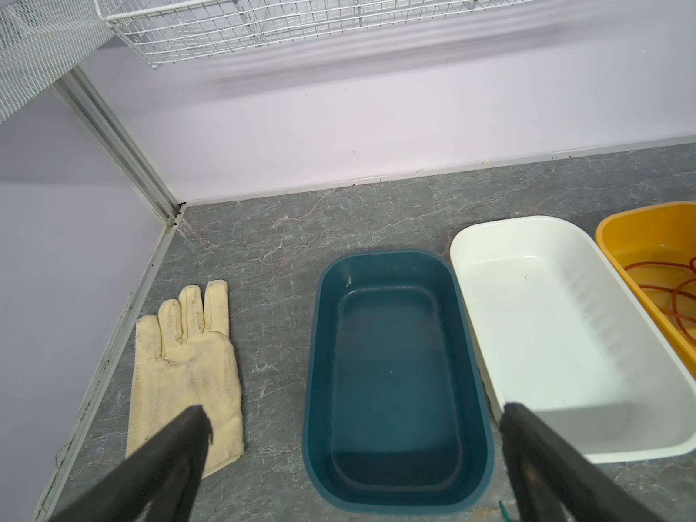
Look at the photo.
From the white tub at 576,356, is the gripper toward the left or right edge of the image?
Answer:
Left.
For the glove to end up at the white tub at 576,356, does it shift right or left?
Answer:
Right.
Is advancing the gripper 100 mm enough to take its fingertips past the white tub at 576,356? True or false?
Answer:
False.
